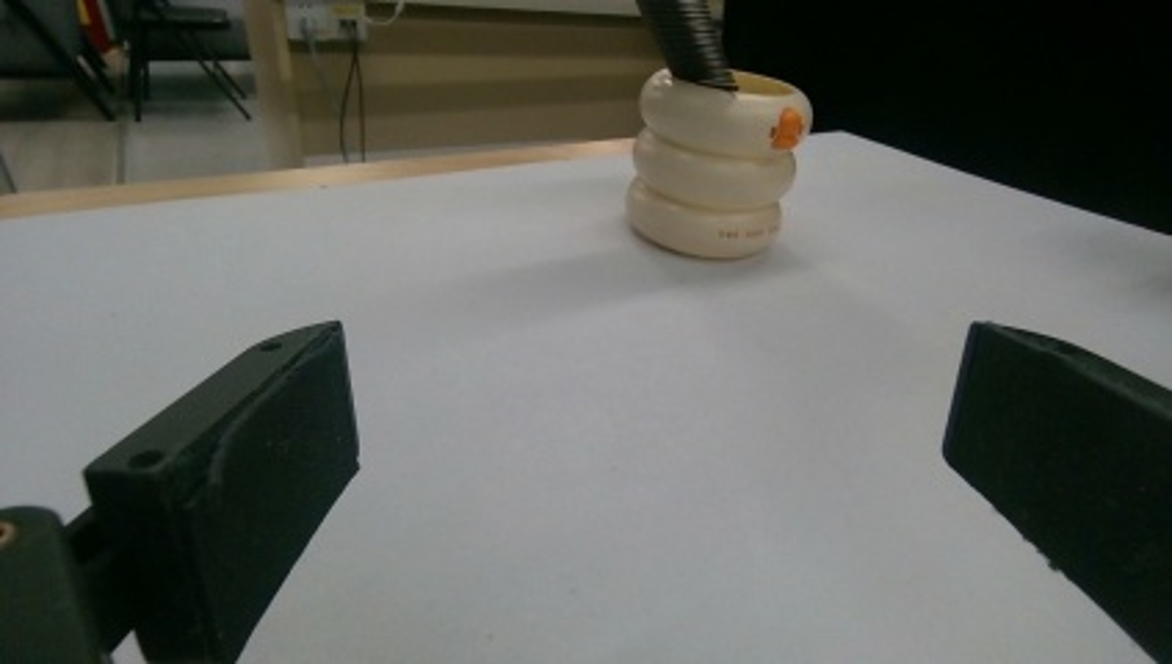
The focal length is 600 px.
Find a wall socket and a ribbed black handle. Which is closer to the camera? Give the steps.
Wall socket: at (316, 26), depth ~ 135.2 cm
Ribbed black handle: at (697, 34), depth ~ 31.5 cm
Depths: 31.5 < 135.2
Answer: ribbed black handle
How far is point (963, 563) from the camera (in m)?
0.202
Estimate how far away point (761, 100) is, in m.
0.328
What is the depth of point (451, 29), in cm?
150.4
